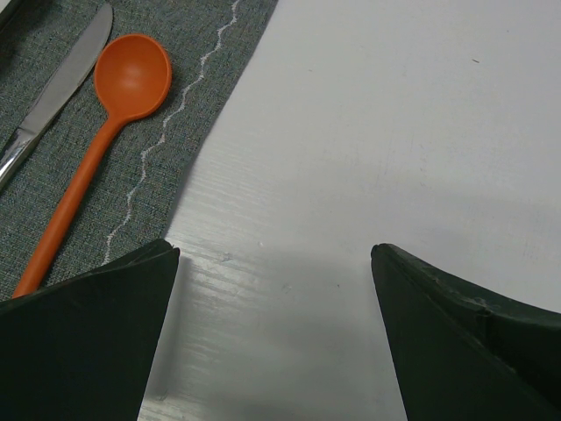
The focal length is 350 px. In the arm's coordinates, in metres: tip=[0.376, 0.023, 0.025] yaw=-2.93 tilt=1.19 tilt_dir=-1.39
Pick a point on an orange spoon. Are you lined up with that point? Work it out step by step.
Orange spoon: at (133, 67)
Where the gripper would land if lowered vertically: (269, 259)
Gap right in the picture ≈ -0.075 m
Gap up in the picture ≈ 0.099 m
Picture right, in the arm's axes = (cos(yaw), sin(yaw)) = (cos(-2.93), sin(-2.93)) = (-0.978, -0.210)
Picture up, in the arm's axes = (-sin(yaw), cos(yaw)) = (0.210, -0.978)
Move = gap right × picture right + gap up × picture up = -0.075 × (-0.978, -0.210) + 0.099 × (0.210, -0.978) = (0.094, -0.081) m
New position = tip + move = (0.376, 0.023) + (0.094, -0.081) = (0.470, -0.058) m
Length of the move = √(0.094² + (-0.081)²) = 0.124 m
Lined up (within 0.02 m)? 0.124 ≥ 0.02, so no
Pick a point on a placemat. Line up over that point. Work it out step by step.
Placemat: at (209, 37)
Where the gripper would land if lowered vertically: (269, 259)
Gap right in the picture ≈ -0.038 m
Gap up in the picture ≈ 0.131 m
Picture right, in the arm's axes = (cos(yaw), sin(yaw)) = (cos(-2.93), sin(-2.93)) = (-0.978, -0.210)
Picture up, in the arm's axes = (-sin(yaw), cos(yaw)) = (0.210, -0.978)
Move = gap right × picture right + gap up × picture up = -0.038 × (-0.978, -0.210) + 0.131 × (0.210, -0.978) = (0.065, -0.120) m
New position = tip + move = (0.376, 0.023) + (0.065, -0.120) = (0.441, -0.097) m
Length of the move = √(0.065² + (-0.120)²) = 0.136 m
Lined up before the move (within 0.02 m)? 0.136 ≥ 0.02, so no
